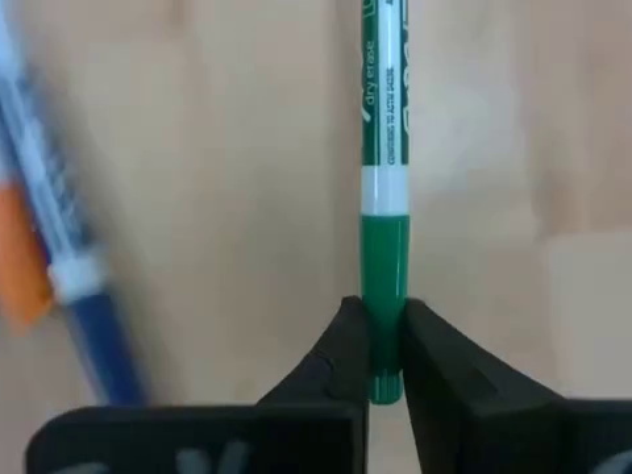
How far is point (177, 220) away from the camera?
4.85 inches

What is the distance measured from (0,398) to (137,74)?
0.101m

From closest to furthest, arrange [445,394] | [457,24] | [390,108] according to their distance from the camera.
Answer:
[445,394], [390,108], [457,24]

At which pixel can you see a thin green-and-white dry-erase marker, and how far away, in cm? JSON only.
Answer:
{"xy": [382, 157], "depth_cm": 9.2}

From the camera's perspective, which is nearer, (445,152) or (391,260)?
(391,260)

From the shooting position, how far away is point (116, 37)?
4.73 inches

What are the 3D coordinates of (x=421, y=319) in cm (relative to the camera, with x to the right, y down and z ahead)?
(2.3, 1.7, 8.9)

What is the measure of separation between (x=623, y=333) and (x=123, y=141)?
155 millimetres

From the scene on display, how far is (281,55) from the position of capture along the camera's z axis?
0.119m

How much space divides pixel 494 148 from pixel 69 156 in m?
0.119

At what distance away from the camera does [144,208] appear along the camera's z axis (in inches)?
4.85

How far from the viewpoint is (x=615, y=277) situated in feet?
0.392

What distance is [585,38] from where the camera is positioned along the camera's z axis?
115 mm

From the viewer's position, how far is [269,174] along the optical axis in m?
0.121

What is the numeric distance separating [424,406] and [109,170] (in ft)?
0.337

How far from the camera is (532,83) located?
0.382 feet

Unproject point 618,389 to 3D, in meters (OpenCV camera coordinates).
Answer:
(0.091, 0.046, 0.122)
